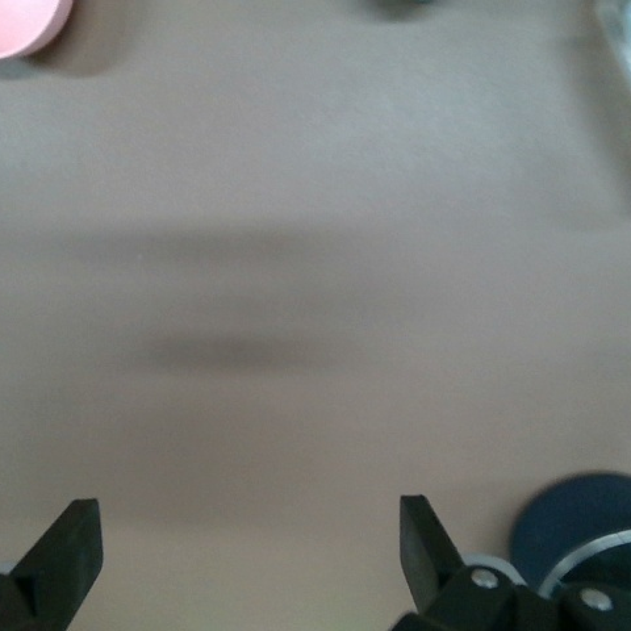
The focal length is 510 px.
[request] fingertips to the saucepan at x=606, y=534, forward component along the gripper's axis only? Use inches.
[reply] 8.6 in
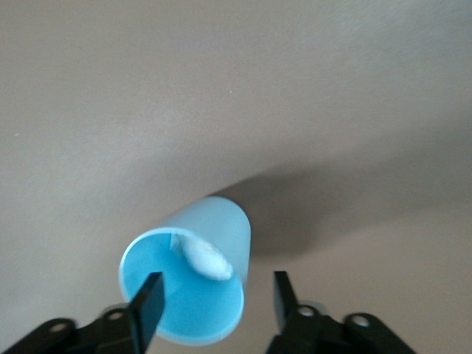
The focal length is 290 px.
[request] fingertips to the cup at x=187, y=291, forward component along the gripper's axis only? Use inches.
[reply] 1.1 in
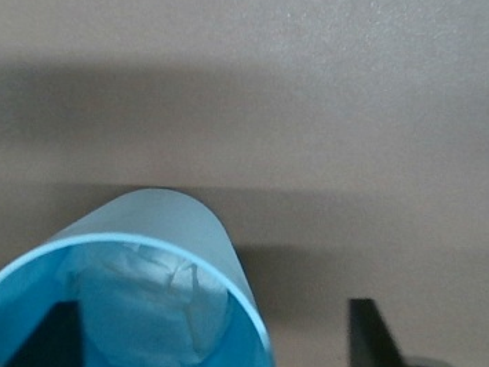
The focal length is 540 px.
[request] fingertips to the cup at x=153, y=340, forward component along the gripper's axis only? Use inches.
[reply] 1.2 in
